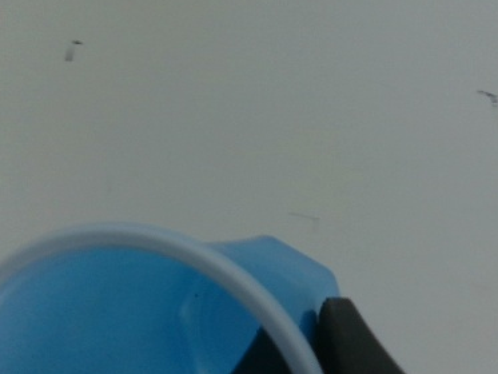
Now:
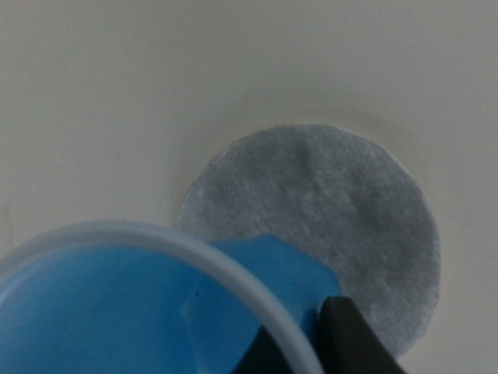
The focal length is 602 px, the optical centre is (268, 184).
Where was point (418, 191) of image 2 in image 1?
hidden
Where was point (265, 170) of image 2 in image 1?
hidden
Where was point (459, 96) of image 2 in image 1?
hidden
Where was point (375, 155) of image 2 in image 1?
hidden
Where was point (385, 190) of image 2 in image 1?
hidden
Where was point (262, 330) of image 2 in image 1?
on the gripper
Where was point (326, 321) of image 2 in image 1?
on the gripper
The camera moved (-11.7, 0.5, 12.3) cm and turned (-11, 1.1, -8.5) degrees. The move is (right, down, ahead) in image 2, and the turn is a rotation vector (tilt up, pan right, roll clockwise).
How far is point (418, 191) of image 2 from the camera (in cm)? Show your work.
Same point in image 1: hidden, so can't triangulate
Depth ≈ 18.4 cm
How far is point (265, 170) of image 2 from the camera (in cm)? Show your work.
Same point in image 1: hidden, so can't triangulate
Depth ≈ 19.2 cm
